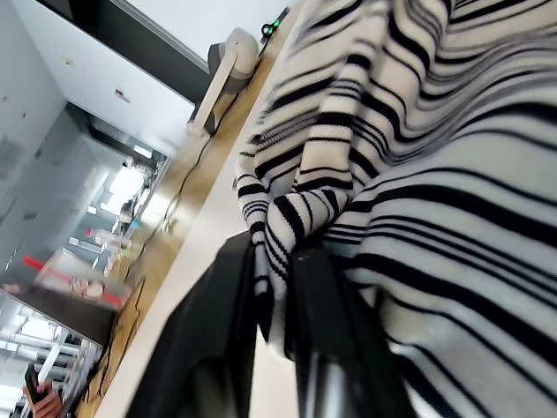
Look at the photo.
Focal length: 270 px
The distance between the camera and the surface at (278, 332) comes out to 7.3 centimetres.
Looking through the camera, the surface at (371, 293) is about 7.3 centimetres away.
Measured point to point, the surface at (371, 293) and the surface at (363, 281) are 0.4 centimetres apart.
The surface at (362, 283) and the surface at (545, 174) are 5.4 centimetres apart.
The distance between the lens and the surface at (529, 166) is 7.1 centimetres.
Seen from the camera, the surface at (362, 283) lies at a depth of 7.4 centimetres.
